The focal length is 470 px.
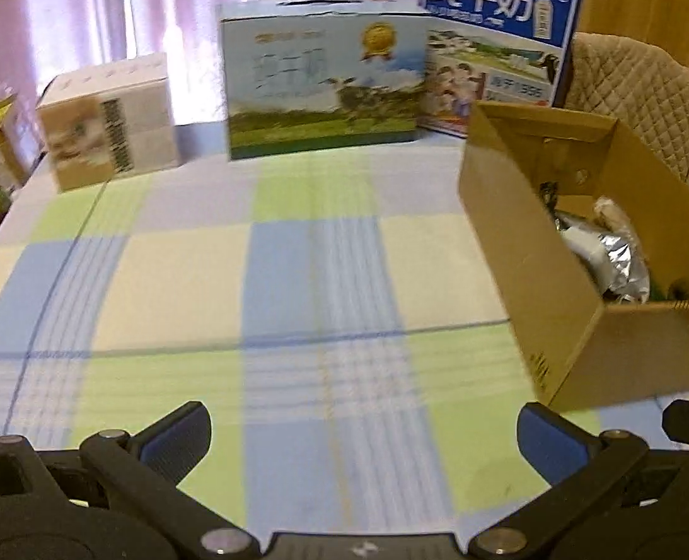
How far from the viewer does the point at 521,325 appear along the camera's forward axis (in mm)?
403

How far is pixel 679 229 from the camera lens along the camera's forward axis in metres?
0.42

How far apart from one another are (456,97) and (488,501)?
0.57 meters

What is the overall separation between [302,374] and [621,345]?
0.25 m

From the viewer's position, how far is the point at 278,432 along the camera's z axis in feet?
1.12

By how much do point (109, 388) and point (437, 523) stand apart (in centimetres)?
28.5

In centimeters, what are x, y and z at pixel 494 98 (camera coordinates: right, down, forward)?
(21.8, -26.8, 63.2)

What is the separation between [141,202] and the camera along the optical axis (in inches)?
21.53

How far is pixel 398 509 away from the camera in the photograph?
0.977 feet

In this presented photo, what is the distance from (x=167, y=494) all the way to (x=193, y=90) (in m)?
1.60

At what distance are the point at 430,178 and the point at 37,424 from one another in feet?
1.76

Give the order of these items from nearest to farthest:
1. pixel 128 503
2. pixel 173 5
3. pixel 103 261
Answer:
pixel 128 503 < pixel 103 261 < pixel 173 5

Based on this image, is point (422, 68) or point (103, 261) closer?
point (103, 261)

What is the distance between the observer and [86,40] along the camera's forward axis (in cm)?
122.5

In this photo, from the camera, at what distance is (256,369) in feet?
1.26

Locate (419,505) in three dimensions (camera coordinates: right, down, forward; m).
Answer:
(0.052, 0.158, 0.300)

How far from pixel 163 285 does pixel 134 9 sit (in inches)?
48.54

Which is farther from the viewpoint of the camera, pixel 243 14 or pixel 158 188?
pixel 158 188

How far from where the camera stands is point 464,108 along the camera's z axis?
66.3cm

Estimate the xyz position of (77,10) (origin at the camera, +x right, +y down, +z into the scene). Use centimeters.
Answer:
(-86.0, -86.3, 114.3)

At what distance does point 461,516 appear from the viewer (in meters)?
0.29

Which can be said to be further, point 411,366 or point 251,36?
point 251,36

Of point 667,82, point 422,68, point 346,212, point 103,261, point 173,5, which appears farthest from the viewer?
point 173,5
